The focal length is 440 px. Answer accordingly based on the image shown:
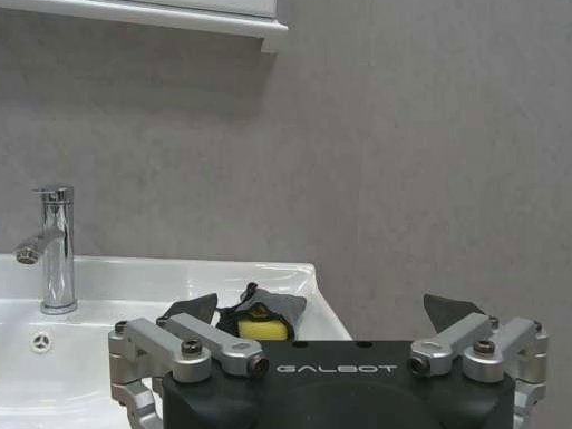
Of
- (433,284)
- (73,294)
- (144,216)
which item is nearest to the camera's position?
(73,294)

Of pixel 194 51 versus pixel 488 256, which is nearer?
pixel 194 51

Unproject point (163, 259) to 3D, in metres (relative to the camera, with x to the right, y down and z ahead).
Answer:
(-0.208, 0.076, 0.746)

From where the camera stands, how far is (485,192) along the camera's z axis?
2.651 feet

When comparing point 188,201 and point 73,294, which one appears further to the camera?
point 188,201

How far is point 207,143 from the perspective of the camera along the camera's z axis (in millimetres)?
732

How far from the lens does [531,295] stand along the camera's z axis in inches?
33.23

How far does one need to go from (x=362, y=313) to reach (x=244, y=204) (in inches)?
11.93

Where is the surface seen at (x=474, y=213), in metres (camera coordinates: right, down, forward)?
(0.358, -0.002, 0.811)

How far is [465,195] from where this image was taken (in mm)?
805

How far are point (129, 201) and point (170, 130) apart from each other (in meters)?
0.13

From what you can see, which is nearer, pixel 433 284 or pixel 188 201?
pixel 188 201

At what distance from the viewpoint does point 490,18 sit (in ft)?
2.52

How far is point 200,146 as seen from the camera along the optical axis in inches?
28.76

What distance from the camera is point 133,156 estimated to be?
0.72m

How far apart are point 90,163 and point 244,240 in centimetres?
28.2

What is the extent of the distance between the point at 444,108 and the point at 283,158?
310 millimetres

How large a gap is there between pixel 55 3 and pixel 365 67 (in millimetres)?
481

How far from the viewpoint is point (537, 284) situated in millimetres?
842

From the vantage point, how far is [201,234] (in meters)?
0.75

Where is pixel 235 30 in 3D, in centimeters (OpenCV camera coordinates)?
(-7.2, -26.3, 61.3)

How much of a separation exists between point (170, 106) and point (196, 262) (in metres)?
0.26

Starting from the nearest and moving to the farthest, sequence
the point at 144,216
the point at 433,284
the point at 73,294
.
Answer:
the point at 73,294 < the point at 144,216 < the point at 433,284
